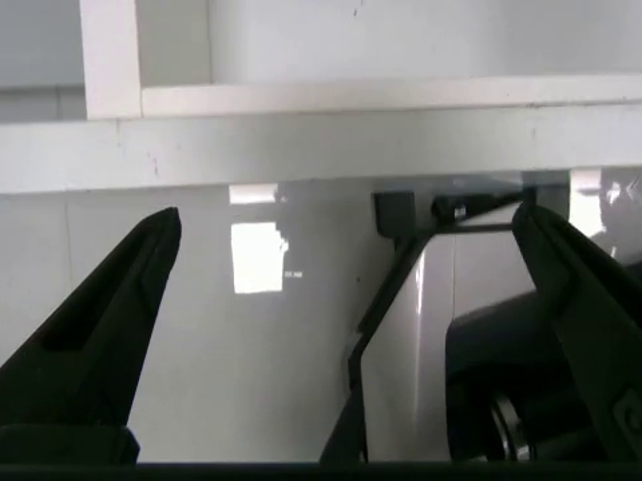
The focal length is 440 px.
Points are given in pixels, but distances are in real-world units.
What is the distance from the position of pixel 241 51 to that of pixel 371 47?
0.085 metres

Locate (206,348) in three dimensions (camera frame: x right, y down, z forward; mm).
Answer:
(-174, 163, 660)

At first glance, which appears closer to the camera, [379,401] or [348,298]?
[379,401]

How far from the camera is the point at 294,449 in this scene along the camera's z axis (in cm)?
68.8

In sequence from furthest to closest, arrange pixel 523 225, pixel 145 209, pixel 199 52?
1. pixel 145 209
2. pixel 199 52
3. pixel 523 225

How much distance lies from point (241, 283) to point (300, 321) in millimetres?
104

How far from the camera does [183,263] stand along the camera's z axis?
2.075ft

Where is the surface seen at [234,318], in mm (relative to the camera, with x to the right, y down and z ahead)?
(-129, 117, 651)

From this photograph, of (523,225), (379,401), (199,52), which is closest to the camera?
(523,225)

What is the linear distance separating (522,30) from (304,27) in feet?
0.480

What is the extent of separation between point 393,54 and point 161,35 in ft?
0.510

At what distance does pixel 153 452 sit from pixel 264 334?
262mm

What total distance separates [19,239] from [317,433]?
1.735 ft

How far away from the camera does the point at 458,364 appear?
1.521 feet

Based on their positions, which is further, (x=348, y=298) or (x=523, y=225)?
(x=348, y=298)

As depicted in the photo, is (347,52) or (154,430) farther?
(154,430)

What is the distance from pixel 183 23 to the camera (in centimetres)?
23.1

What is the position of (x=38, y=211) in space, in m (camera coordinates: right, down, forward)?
(-0.403, -0.041, 0.619)

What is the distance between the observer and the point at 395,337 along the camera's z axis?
45.7 centimetres

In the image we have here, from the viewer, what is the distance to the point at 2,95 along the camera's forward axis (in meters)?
0.556

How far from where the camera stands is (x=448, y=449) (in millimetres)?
474

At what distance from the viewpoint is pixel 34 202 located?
61.9cm

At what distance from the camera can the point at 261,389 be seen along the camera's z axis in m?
0.674
